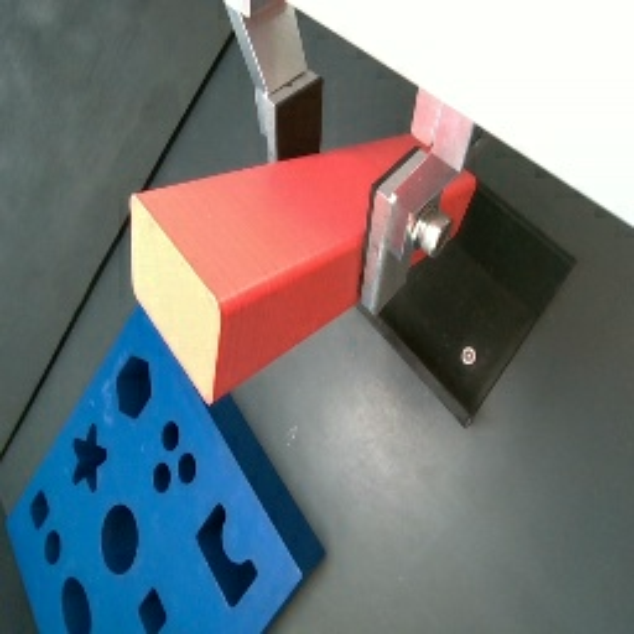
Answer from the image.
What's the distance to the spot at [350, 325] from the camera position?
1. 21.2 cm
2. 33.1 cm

2.

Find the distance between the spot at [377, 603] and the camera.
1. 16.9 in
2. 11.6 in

2.

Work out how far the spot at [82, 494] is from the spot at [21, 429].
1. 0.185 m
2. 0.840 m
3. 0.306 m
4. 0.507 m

1.

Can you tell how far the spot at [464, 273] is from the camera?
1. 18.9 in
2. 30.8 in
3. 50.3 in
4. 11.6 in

4.

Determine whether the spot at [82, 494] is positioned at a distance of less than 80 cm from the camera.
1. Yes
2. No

1.

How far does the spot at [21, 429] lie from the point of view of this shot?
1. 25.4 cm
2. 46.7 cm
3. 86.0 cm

2.

